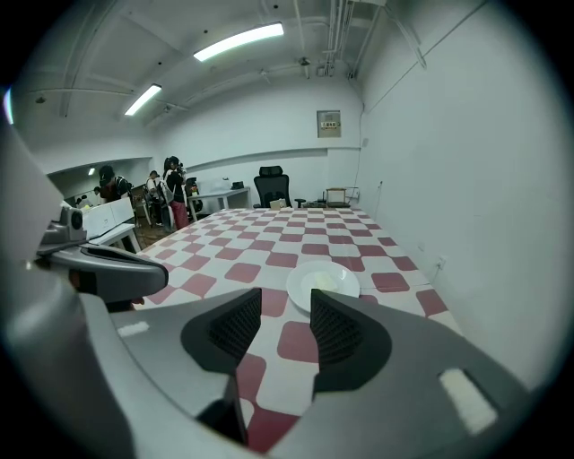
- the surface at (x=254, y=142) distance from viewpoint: 258.1 cm
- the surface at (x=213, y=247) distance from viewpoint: 45.2 cm
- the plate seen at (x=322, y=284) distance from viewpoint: 27.3 cm
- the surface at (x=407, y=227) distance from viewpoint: 118.3 cm
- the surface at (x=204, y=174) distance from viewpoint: 314.6 cm
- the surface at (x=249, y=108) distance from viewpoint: 229.9 cm
